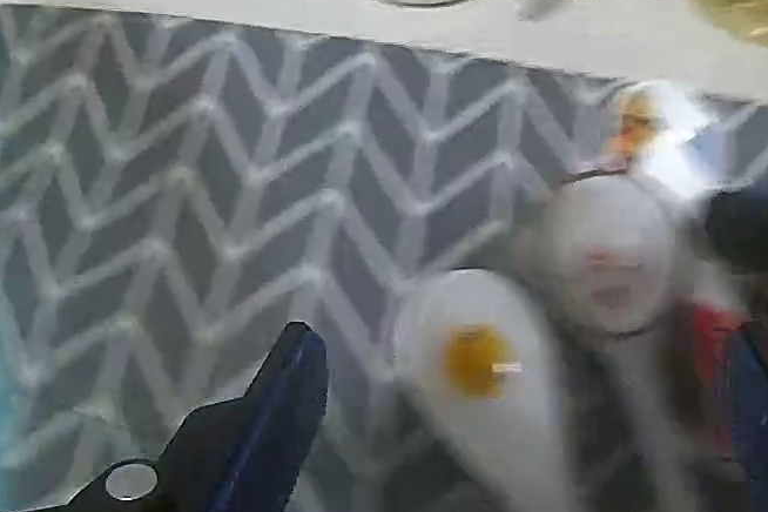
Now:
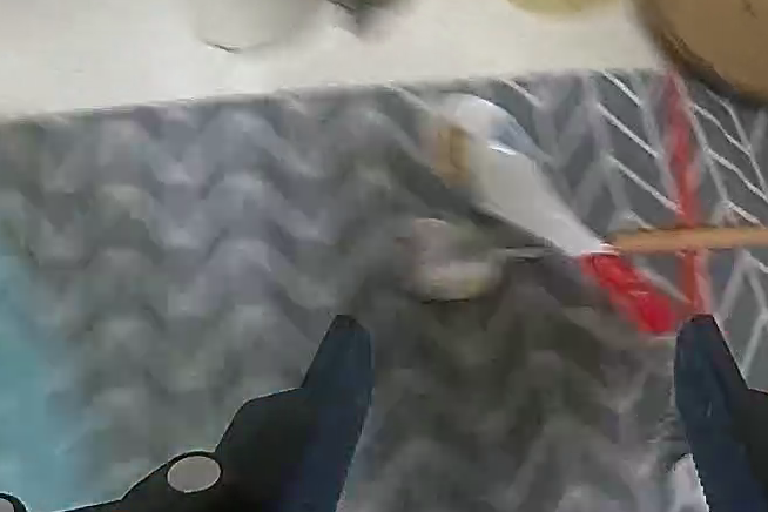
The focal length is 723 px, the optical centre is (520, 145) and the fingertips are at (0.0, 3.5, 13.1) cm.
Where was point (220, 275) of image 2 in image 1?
[294, 225]
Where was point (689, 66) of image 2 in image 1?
out of view
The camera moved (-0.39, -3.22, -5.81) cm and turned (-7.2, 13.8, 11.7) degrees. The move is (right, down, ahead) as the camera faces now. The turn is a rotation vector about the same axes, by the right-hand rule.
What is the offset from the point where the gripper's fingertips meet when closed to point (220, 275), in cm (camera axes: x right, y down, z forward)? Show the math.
Same point in image 1: (294, 225)
Lens distortion: too large to triangulate
Depth ≈ 26.3 cm
Right of the camera ≈ -11.8 cm
Down from the camera ≈ 5.1 cm
Offset = (right, down, depth) − fingertips = (-11.8, 5.1, 26.3) − (0.0, 3.5, 13.1) = (-11.8, 1.6, 13.2) cm
Between the fingers? no
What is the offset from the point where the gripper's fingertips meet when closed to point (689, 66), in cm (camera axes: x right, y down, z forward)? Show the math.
Same point in image 1: out of view, so can't triangulate
Depth ≈ 36.3 cm
Right of the camera ≈ 8.7 cm
Down from the camera ≈ -4.1 cm
Offset = (right, down, depth) − fingertips = (8.7, -4.1, 36.3) − (0.0, 3.5, 13.1) = (8.7, -7.6, 23.2) cm
Between the fingers? no
